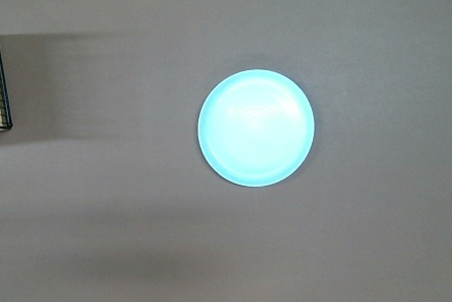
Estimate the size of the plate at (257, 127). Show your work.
Physical size ~ 18.7 cm
Edge pixels: (256, 69), (256, 187)
Size in the image = 187 - 69 = 118 px
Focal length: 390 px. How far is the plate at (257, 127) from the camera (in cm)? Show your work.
Distance = focal length * physical size / size in the image = 390 * 18.7 / 118 = 61.8 cm
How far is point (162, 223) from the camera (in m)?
0.674
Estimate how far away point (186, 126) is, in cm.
64.7
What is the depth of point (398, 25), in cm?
59.4
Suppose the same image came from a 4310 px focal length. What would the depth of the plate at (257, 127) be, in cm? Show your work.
Distance = focal length * physical size / size in the image = 4310 * 18.7 / 118 = 683.0 cm
